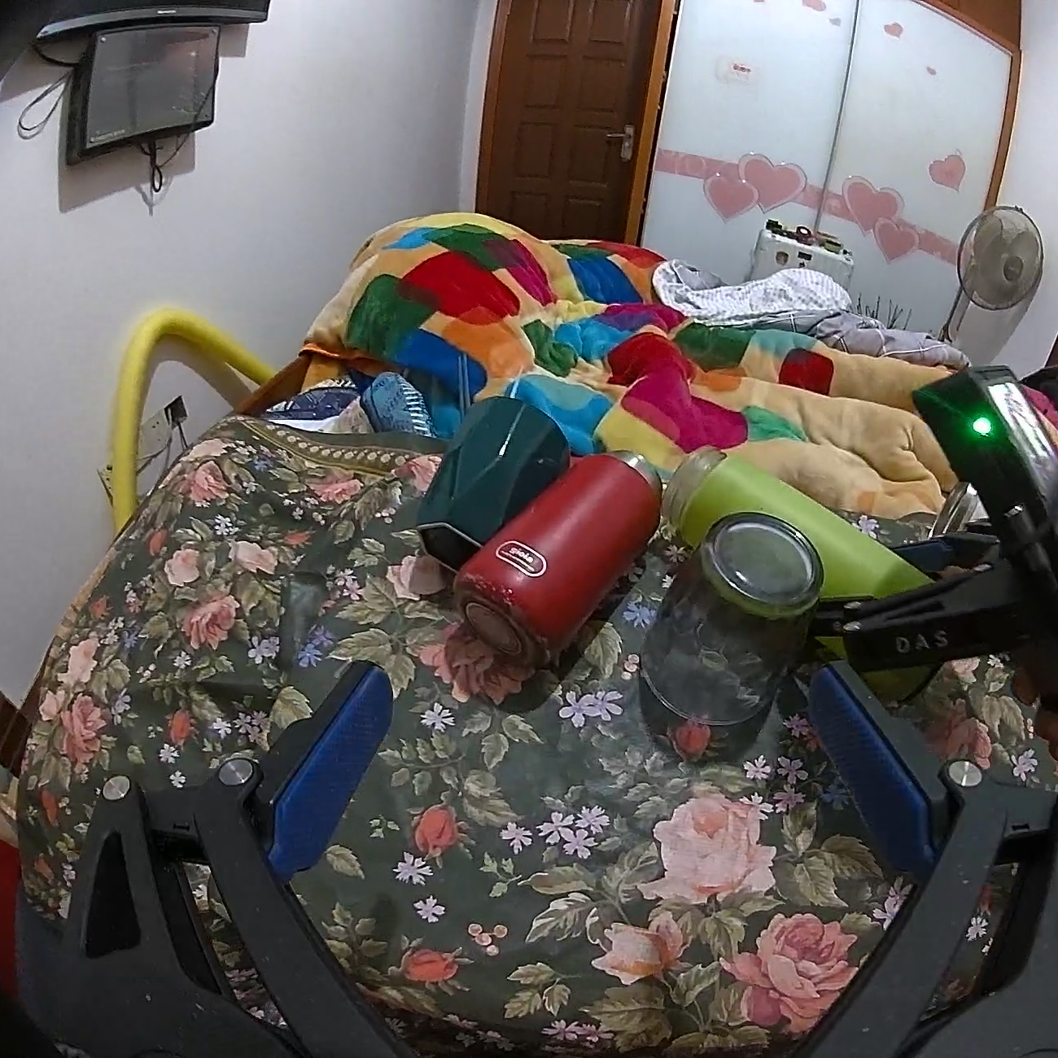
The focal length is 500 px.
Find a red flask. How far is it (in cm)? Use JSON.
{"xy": [543, 574], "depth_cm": 21.6}
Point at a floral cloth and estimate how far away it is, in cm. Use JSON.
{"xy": [552, 865], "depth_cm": 17.2}
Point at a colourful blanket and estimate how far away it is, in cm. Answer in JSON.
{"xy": [466, 303], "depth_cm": 62.2}
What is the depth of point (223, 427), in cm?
46.5
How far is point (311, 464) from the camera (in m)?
0.503
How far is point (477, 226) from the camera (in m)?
0.772
